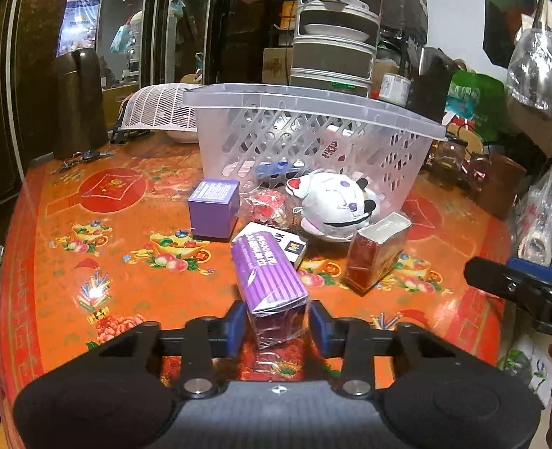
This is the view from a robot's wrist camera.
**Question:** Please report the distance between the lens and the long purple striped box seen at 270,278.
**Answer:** ~150 millimetres

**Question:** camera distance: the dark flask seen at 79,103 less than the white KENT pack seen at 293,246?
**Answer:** no

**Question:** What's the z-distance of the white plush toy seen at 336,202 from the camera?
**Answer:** ~225 millimetres

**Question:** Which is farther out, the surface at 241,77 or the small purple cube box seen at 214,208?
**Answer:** the surface at 241,77

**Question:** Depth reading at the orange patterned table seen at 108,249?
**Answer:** ~225 millimetres

